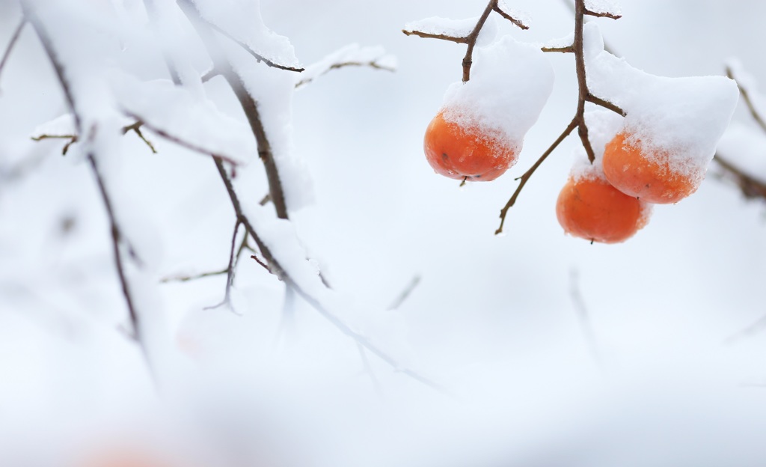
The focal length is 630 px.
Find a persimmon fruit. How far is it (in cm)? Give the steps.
Location: (648, 172)
Opposite edges: (604, 155), (696, 189)
Span in pixels = √((696 − 604)² + (189 − 155)²) = 98 px
True span ≈ 6.3 cm
Depth = focal length × true span / span in pixels = 630 × 6.3 / 98 = 40.5 cm
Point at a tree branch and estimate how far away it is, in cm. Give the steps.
Location: (532, 172)
Opposite edges: (495, 233), (574, 118)
Span in pixels = √((574 − 495)² + (233 − 118)²) = 140 px
True span ≈ 9.4 cm
Depth = focal length × true span / span in pixels = 630 × 9.4 / 140 = 42.3 cm
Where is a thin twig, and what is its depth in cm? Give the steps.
Location: (310, 298)
Opposite edges: (213, 159), (447, 392)
Span in pixels = √((447 − 213)² + (392 − 159)²) = 330 px
True span ≈ 19.7 cm
Depth = focal length × true span / span in pixels = 630 × 19.7 / 330 = 37.6 cm
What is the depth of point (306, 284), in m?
0.370
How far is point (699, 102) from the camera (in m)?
0.398
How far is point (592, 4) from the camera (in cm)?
41.2
